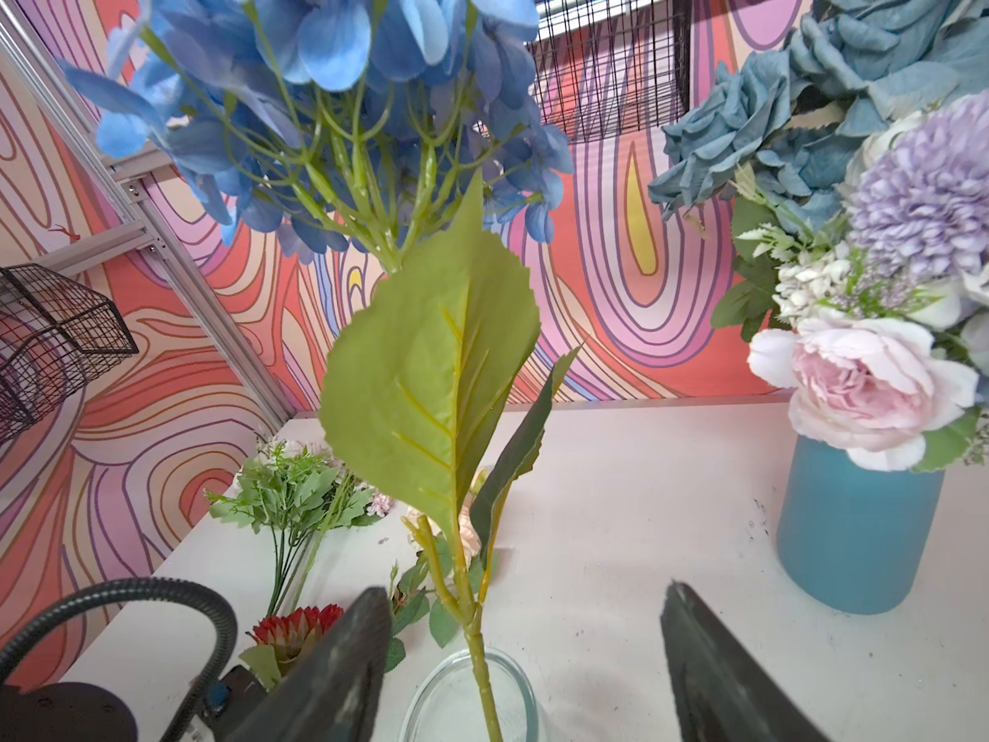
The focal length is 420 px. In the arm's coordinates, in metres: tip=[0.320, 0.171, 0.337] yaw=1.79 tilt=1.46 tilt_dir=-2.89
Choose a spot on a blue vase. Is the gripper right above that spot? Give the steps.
Blue vase: pixel (856, 526)
Where the gripper would land: below the picture
Gap right in the picture: about 0.194 m
Gap up in the picture: about 0.139 m
Picture right, in the arm's axes = (cos(yaw), sin(yaw)) = (cos(1.79), sin(1.79)) = (-0.217, 0.976)
Picture up, in the arm's axes = (-sin(yaw), cos(yaw)) = (-0.976, -0.217)
Move = gap right * picture right + gap up * picture up = 0.194 * (-0.217, 0.976) + 0.139 * (-0.976, -0.217) = (-0.178, 0.159) m
Goal = tip + move = (0.320, 0.171) + (-0.178, 0.159) = (0.142, 0.330) m
Distance to move = sqrt((-0.178)^2 + 0.159^2) = 0.239 m
Lined up (within 0.02 m)? 0.239 >= 0.02, so no
